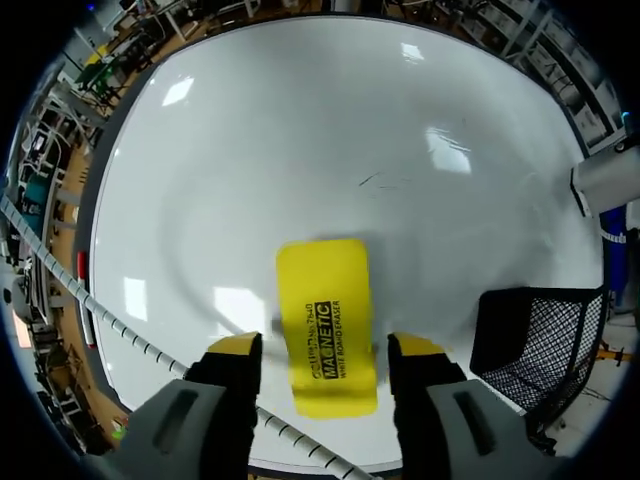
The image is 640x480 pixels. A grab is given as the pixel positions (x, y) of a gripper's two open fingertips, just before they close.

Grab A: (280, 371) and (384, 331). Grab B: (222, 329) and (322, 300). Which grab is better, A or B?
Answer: A

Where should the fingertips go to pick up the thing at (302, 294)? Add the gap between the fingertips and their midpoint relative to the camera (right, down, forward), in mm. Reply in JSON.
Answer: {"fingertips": [[275, 333], [384, 324]], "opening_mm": 70, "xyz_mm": [3, 54, 124]}

